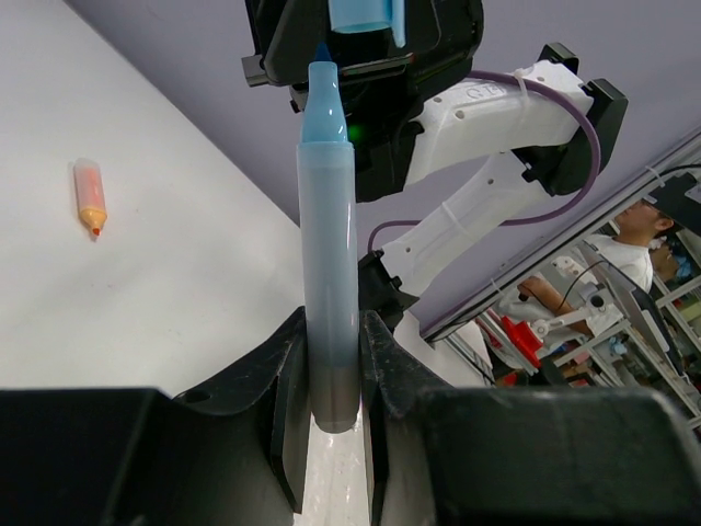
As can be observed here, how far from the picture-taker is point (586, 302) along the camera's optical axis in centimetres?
89.6

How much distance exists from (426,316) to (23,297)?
72.8cm

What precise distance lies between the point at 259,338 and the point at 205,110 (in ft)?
1.556

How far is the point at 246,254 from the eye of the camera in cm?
59.4

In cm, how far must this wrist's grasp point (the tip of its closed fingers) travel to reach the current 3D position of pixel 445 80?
21.7

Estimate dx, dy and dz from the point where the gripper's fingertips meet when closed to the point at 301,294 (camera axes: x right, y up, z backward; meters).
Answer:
(-0.072, -0.021, -0.492)

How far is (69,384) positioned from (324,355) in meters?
0.279

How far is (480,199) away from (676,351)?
1.579 ft

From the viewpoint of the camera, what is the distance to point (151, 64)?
28.88 inches

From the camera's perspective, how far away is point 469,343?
1.126 m

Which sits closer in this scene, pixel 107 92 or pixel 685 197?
pixel 107 92

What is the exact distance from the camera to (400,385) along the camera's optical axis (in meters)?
0.081

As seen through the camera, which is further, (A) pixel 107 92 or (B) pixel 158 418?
(A) pixel 107 92

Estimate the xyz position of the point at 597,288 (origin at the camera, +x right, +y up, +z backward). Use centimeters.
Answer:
(50.9, -4.0, -88.8)

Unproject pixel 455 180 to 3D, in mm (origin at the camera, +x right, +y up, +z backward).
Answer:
(185, 162, -781)

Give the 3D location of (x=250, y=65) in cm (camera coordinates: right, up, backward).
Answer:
(-4.1, 8.1, -16.9)

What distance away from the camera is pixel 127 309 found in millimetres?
383

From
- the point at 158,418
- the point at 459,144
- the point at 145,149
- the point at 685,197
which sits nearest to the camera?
the point at 158,418

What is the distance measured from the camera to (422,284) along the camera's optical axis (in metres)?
0.523

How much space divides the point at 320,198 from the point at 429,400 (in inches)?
3.12

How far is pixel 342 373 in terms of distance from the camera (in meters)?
0.116

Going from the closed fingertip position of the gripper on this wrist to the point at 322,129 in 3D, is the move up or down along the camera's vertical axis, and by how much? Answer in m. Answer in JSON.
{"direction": "up", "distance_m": 0.051}

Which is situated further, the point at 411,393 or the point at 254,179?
the point at 254,179

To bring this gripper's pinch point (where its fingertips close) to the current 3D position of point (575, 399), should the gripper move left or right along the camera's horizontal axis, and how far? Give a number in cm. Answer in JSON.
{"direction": "right", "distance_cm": 2.4}

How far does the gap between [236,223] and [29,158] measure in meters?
0.262

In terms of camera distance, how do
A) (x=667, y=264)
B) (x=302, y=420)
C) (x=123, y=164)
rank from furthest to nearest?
(x=667, y=264)
(x=123, y=164)
(x=302, y=420)

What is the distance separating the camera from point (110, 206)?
0.447 m
